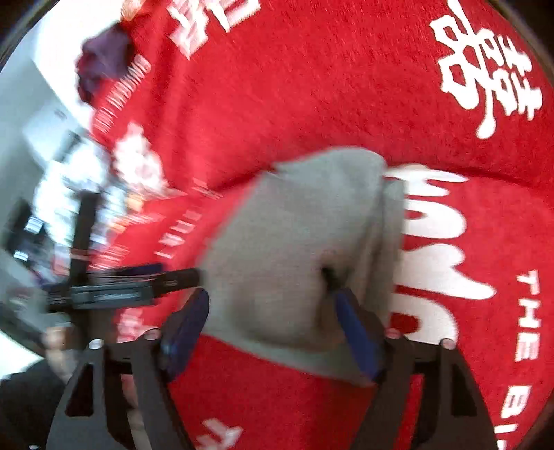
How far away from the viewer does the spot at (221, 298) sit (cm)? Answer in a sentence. The camera is separated from the spot at (221, 298) by 22 centimetres.
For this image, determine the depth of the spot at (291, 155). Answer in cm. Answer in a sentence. In camera coordinates, the spot at (291, 155) has a depth of 32 centimetres.
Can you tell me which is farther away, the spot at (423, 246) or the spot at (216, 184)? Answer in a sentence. Of the spot at (423, 246) and the spot at (216, 184), the one farther from the camera is the spot at (216, 184).
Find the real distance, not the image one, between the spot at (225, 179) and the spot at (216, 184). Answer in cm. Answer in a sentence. The estimated distance from the spot at (216, 184) to the spot at (225, 179) is 4 centimetres.
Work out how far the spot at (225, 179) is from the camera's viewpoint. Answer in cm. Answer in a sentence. The camera sees the spot at (225, 179) at a depth of 44 centimetres.
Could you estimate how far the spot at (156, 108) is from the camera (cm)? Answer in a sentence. Along the camera's viewing axis, the spot at (156, 108) is 39 centimetres out.
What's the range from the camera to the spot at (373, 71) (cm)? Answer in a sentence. From where the picture was taken, the spot at (373, 71) is about 18 centimetres away.
